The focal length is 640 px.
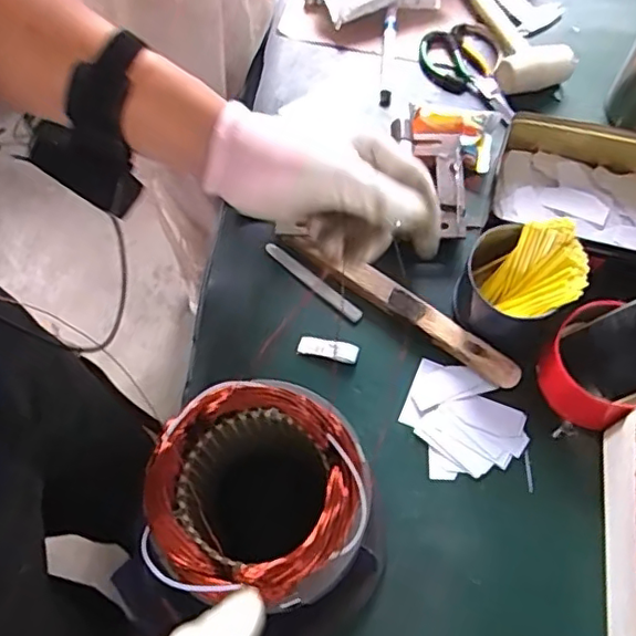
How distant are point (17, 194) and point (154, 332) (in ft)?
2.11

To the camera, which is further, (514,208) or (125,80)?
(514,208)

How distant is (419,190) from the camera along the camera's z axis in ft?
1.36

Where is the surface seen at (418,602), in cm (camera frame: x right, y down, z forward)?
(8.7, 24.6, 55.6)

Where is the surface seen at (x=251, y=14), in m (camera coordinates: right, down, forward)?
(-0.083, -0.379, 0.802)

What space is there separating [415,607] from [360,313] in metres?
0.28

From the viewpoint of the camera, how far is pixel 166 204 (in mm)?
1065

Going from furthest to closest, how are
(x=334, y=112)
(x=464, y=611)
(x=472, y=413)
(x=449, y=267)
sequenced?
(x=334, y=112) → (x=449, y=267) → (x=472, y=413) → (x=464, y=611)

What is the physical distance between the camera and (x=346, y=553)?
42.2 cm

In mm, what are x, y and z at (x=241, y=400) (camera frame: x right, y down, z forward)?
(-54, 59, 455)

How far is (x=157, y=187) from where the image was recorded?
1045 millimetres

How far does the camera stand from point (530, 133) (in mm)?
710

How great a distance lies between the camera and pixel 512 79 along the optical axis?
2.473 feet

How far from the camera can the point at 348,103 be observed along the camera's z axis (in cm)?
82.8

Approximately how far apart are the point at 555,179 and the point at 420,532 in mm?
403

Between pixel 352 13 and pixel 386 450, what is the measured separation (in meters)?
0.57

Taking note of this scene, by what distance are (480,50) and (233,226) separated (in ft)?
1.30

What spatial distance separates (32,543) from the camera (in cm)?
54.9

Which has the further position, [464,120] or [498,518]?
[464,120]

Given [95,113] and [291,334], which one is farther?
[291,334]

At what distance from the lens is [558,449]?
23.74 inches

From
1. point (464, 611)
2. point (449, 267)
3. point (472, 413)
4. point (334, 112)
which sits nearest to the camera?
point (464, 611)

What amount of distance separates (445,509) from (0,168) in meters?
1.73
